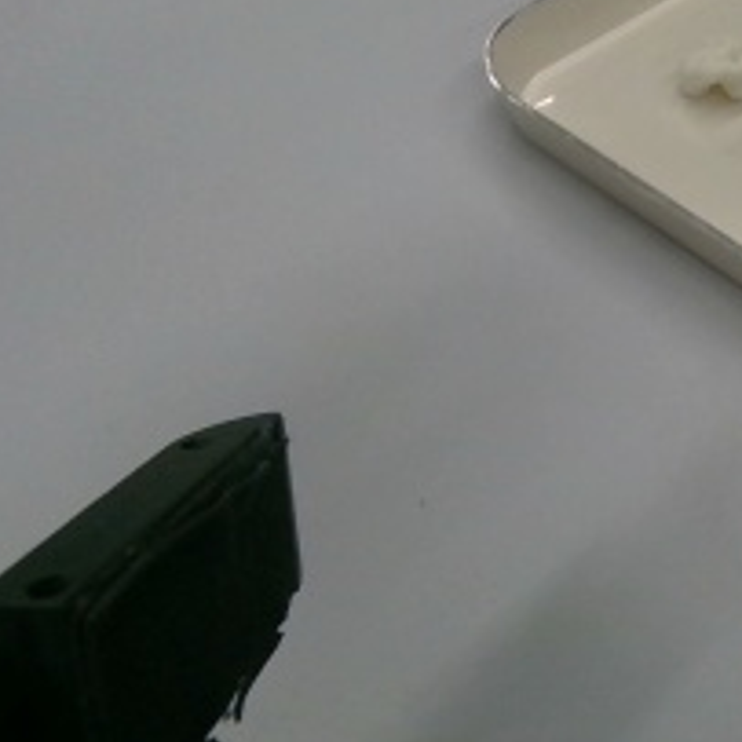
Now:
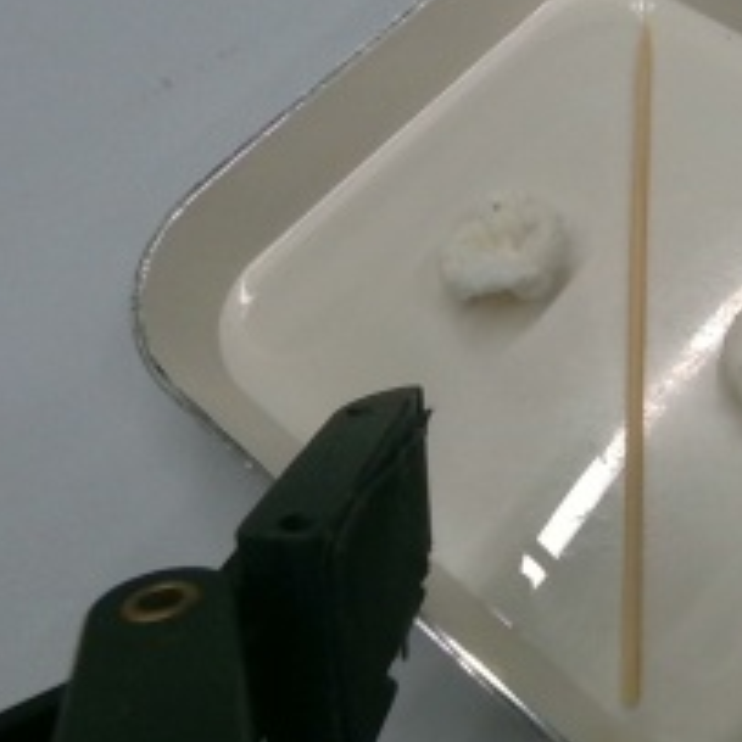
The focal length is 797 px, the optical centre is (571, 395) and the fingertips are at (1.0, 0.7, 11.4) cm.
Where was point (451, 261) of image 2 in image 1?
[689, 64]
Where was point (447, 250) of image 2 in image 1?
[685, 62]
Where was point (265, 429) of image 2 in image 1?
[569, 139]
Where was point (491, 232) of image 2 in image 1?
[716, 54]
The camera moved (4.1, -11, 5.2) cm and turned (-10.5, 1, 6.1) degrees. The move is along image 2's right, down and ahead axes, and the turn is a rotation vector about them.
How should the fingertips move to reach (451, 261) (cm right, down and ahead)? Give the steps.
Match in image 1: (689, 64)
Lens distortion: small
With the camera's turn undone = (689, 64) rotated by (10.5, -1, -6.1) degrees = (639, -134)
Parallax in y = -134 − 261 = -395 px
Pixels from centre = -134 − 395 = -529 px
Depth = (focal length × move down − pixels from centre × move ahead) / parallax = (797 × (-11) − (-529) × 5.2) / (-395) = (-8767 − (-2750.8)) / (-395) = -6016.2 / (-395) = 15.2 cm
Right of the camera = (x − centre x) × depth / focal length = (451 − 571) × 15.2 / 797 = -2.3 cm
Down from the camera = (y − centre y) × depth / focal length = (261 − 395) × 15.2 / 797 = -2.6 cm
Offset = (right, down, depth) − fingertips = (-2.3, -2.6, 15.2) − (1.0, 0.7, 11.4) = (-3.3, -3.3, 3.8) cm
Would closing now pinch that exact spot? no
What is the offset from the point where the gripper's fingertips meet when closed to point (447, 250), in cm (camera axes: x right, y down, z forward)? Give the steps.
Match in image 1: (685, 62)
Lens distortion: small
With the camera's turn undone = (685, 62) rotated by (10.5, -1, -6.1) degrees = (634, -136)
Parallax in y = -136 − 250 = -386 px
Pixels from centre = -136 − 395 = -531 px
Depth = (focal length × move down − pixels from centre × move ahead) / parallax = (797 × (-11) − (-531) × 5.2) / (-386) = (-8767 − (-2761.2)) / (-386) = -6005.8 / (-386) = 15.6 cm
Right of the camera = (x − centre x) × depth / focal length = (447 − 571) × 15.6 / 797 = -2.4 cm
Down from the camera = (y − centre y) × depth / focal length = (250 − 395) × 15.6 / 797 = -2.8 cm
Offset = (right, down, depth) − fingertips = (-2.4, -2.8, 15.6) − (1.0, 0.7, 11.4) = (-3.4, -3.5, 4.2) cm
Would closing now pinch that exact spot? no
